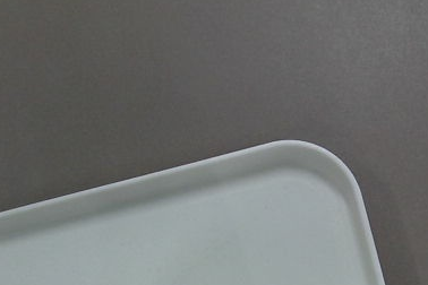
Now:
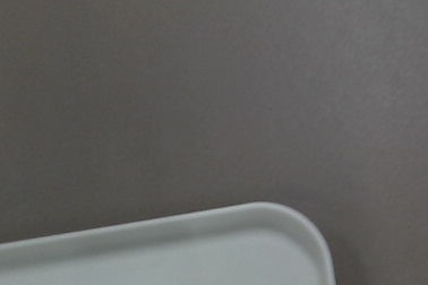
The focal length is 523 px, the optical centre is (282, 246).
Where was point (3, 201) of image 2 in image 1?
[21, 165]
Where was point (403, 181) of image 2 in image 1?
[426, 107]
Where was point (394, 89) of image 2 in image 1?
[409, 14]
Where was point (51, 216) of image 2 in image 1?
[71, 175]
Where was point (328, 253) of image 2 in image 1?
[357, 185]
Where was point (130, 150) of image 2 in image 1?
[145, 101]
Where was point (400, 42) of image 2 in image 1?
out of view
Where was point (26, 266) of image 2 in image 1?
[52, 227]
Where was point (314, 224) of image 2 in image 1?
[339, 158]
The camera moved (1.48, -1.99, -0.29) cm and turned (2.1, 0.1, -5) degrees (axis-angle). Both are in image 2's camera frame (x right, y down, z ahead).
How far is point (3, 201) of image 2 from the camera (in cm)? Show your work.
In image 1: (21, 165)
Lens distortion: small
Without the rotation = (21, 165) rotated by (-2.1, -0.1, 5) degrees = (29, 162)
Disparity in y = 162 − 201 = -39 px
Pixels from centre = 162 − 246 = -84 px
Depth = (focal length × move down − pixels from centre × move ahead) ÷ disparity = (523 × (-1.99) − (-84) × (-0.29)) ÷ (-39) = (-1040.77 − 24.36) ÷ (-39) = -1065.13 ÷ (-39) = 27.3 cm
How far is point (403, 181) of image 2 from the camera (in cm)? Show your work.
In image 1: (426, 107)
Lens distortion: small
Without the rotation = (426, 107) rotated by (-2.1, -0.1, 5) degrees = (434, 140)
Disparity in y = 140 − 181 = -41 px
Pixels from centre = 140 − 246 = -106 px
Depth = (focal length × move down − pixels from centre × move ahead) ÷ disparity = (523 × (-1.99) − (-106) × (-0.29)) ÷ (-41) = (-1040.77 − 30.74) ÷ (-41) = -1071.51 ÷ (-41) = 26.1 cm
